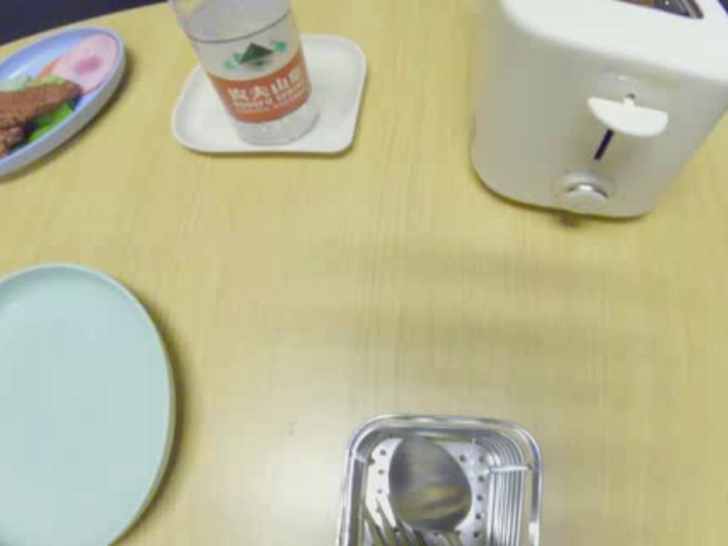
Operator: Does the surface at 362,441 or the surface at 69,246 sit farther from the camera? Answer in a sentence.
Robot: It would be the surface at 69,246.
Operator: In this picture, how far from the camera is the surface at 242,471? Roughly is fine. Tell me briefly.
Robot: Maybe 11 in.
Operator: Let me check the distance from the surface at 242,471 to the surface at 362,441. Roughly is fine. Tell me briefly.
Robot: Roughly 3 in in a straight line.
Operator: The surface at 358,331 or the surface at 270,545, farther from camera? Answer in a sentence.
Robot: The surface at 358,331 is more distant.
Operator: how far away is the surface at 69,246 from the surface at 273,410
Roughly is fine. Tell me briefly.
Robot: Just about 8 in.
